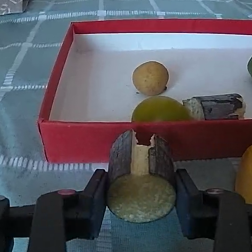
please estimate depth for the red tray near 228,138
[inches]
7.6

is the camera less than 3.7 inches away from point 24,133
no

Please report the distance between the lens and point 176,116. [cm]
19.7

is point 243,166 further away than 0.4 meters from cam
no

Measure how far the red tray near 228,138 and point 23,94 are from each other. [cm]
18.0

